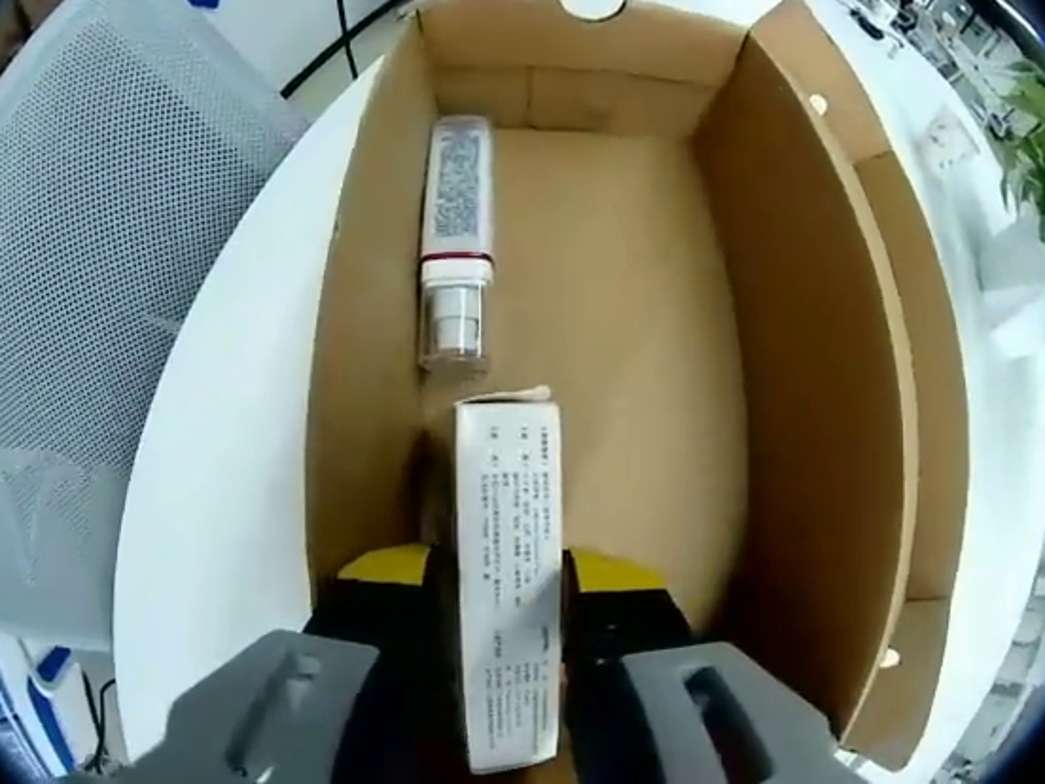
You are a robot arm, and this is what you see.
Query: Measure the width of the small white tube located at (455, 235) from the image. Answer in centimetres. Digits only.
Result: 2.6
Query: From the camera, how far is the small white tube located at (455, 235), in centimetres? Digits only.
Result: 14.7
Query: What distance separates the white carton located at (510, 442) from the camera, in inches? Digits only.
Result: 3.6
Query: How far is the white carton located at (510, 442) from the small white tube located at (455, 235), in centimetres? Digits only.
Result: 8.9
